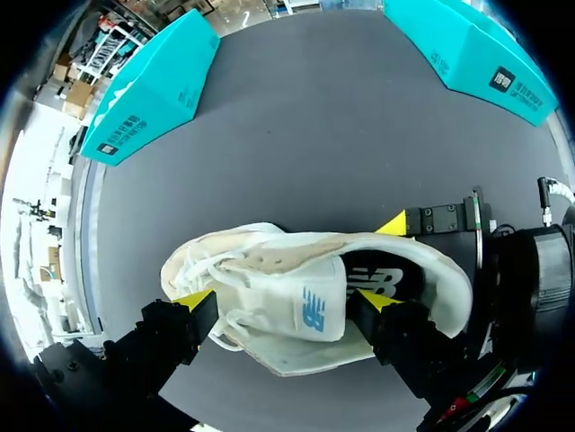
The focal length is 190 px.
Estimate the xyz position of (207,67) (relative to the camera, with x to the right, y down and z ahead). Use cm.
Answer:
(-16.8, -32.8, 28.4)

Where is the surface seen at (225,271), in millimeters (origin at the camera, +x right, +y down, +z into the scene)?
(-40, 33, 117)

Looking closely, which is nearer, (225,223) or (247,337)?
(247,337)

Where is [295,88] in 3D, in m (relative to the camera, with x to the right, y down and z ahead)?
(0.013, -0.187, 0.223)

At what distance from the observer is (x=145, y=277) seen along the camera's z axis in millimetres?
275

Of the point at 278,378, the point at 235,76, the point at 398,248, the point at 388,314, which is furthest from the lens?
the point at 235,76

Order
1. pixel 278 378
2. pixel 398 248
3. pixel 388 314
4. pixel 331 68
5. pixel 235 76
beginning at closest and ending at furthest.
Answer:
pixel 388 314, pixel 398 248, pixel 278 378, pixel 331 68, pixel 235 76

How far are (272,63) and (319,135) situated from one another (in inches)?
7.17

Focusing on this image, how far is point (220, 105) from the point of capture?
25.9cm

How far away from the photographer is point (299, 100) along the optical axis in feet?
0.717

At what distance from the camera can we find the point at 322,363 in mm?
92

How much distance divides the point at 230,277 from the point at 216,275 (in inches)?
0.44

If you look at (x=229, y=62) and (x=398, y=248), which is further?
(x=229, y=62)

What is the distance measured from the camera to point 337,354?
3.80 inches

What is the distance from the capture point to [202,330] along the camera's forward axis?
0.079 m

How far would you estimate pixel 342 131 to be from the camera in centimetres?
19.8

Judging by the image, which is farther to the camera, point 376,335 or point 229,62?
point 229,62

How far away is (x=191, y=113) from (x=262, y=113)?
142 millimetres

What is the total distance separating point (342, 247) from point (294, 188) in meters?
0.119

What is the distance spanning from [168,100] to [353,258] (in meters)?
0.332

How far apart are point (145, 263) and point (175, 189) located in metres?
0.154

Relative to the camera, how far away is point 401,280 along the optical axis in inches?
5.22

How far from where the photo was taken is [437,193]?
0.161 metres
